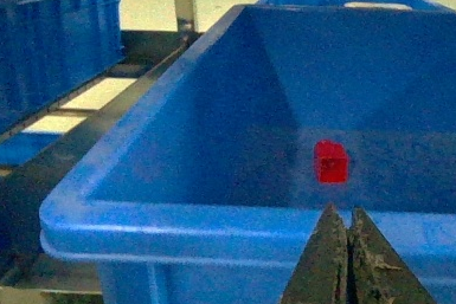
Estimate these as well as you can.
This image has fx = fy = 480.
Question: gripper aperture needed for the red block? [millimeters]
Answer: 42 mm.

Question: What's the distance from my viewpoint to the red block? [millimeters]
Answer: 532 mm.

